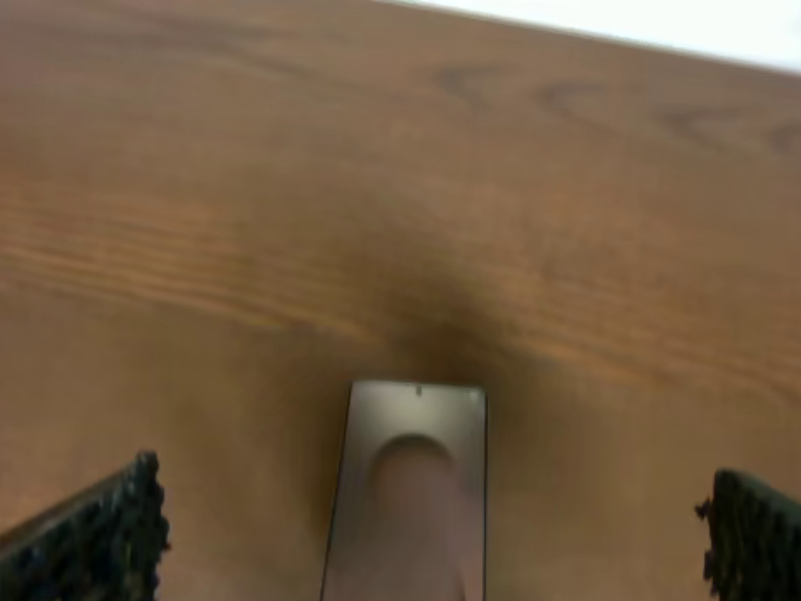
the phone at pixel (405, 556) left-right offset from the jaws: Left by 2.1 centimetres.
jaw tips to the phone forward along the gripper's axis: 11.5 centimetres.
up-down alignment to the phone, tool frame: Down by 15.5 centimetres.
